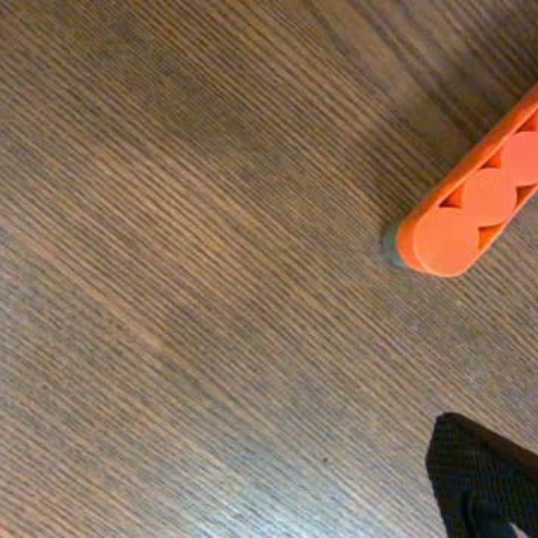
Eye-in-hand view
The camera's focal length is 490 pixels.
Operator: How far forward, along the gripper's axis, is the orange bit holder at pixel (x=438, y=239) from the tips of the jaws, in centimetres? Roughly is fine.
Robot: Approximately 5 cm.
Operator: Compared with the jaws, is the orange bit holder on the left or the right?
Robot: Right, no doubt.
